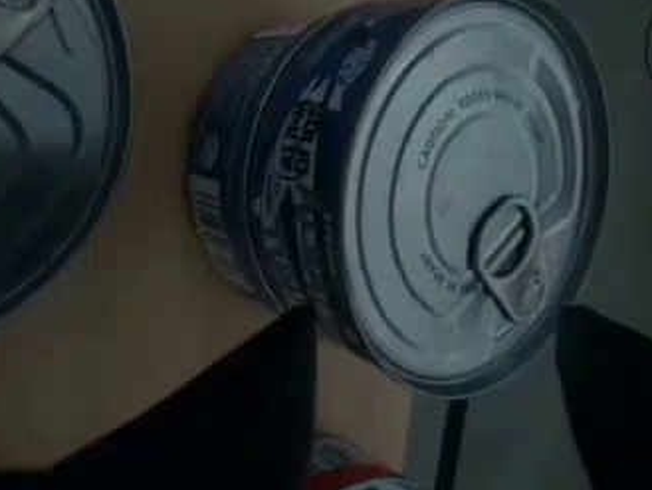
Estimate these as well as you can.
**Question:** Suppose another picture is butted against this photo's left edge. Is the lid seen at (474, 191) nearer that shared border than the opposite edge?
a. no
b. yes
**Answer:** a

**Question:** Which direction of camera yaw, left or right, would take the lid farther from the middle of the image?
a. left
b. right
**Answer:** a

